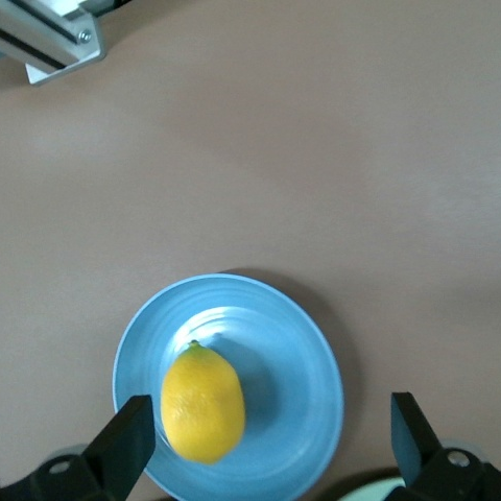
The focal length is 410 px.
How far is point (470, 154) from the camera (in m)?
0.31
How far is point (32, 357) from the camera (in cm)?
39.7
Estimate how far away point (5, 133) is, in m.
0.40
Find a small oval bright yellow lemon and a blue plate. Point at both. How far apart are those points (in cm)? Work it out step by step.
Small oval bright yellow lemon: at (200, 391), depth ≈ 29.2 cm
Blue plate: at (240, 317), depth ≈ 33.6 cm
Offset in the image plane ≈ 5.2 cm
Depth offset = 33.6 − 29.2 = 4.4 cm
Total distance = √(offset in the image plane² + depth offset²) = √(5.2² + 4.4²) = 6.8 cm
